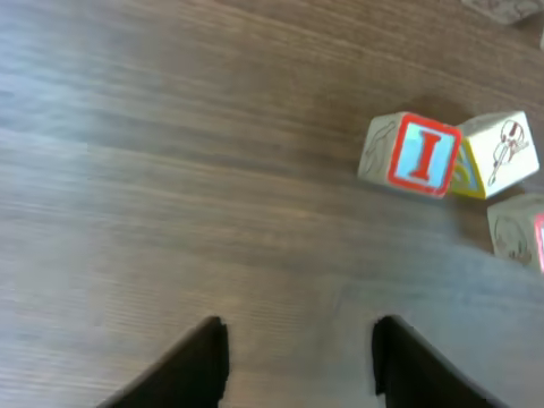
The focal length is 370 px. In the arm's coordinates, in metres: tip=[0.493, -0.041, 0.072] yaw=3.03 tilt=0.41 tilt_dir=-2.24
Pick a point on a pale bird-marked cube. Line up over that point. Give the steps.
Pale bird-marked cube: at (537, 222)
Spot straight below the gripper: (264, 257)
Offset right in the picture ≈ 0.125 m
Offset up in the picture ≈ 0.019 m
Picture right, in the arm's axes = (cos(yaw), sin(yaw)) = (cos(3.03), sin(3.03)) = (-0.994, 0.111)
Picture up, in the arm's axes = (-sin(yaw), cos(yaw)) = (-0.111, -0.994)
Move = offset right × picture right + offset up × picture up = 0.125 × (-0.994, 0.111) + 0.019 × (-0.111, -0.994) = (-0.126, -0.005) m
New position = tip + move = (0.493, -0.041) + (-0.126, -0.005) = (0.367, -0.046) m
Length of the move = √((-0.126)² + (-0.005)²) = 0.126 m
Lined up before moving (within 0.02 m)? 0.126 ≥ 0.02, so no
